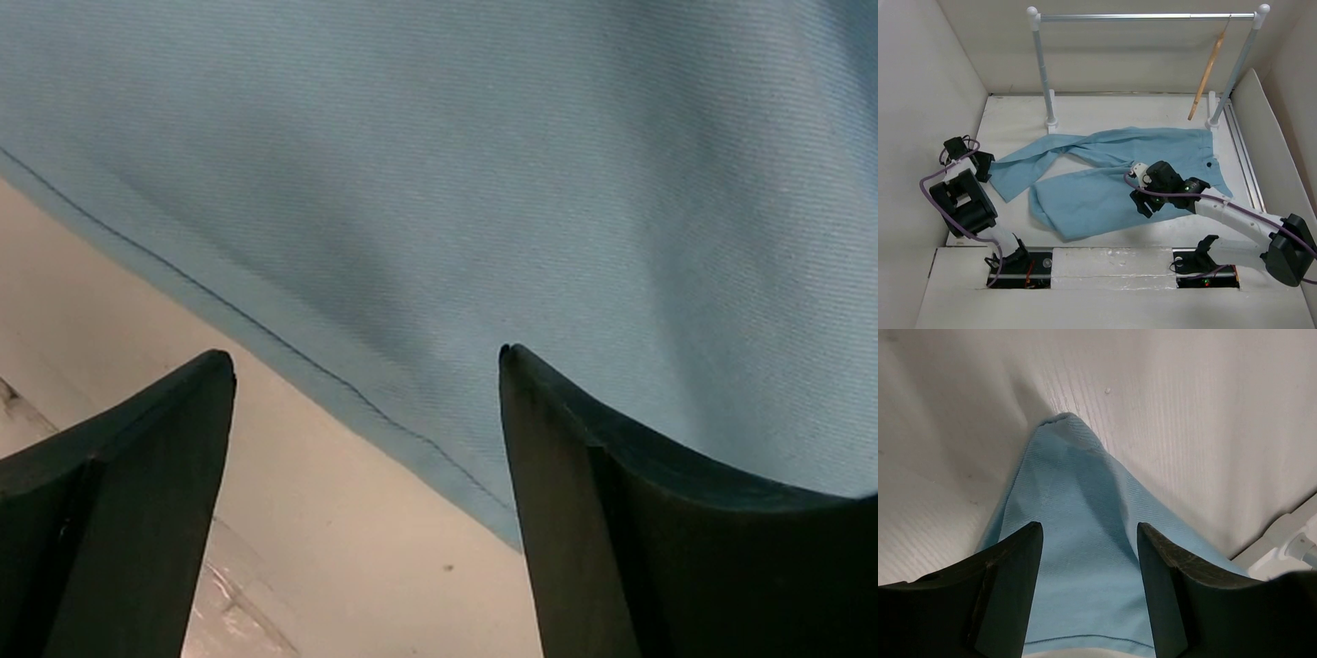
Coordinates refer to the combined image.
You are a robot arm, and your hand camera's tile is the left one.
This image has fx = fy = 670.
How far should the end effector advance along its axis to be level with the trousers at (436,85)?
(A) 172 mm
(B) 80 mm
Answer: B
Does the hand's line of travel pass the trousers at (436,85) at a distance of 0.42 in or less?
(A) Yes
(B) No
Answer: B
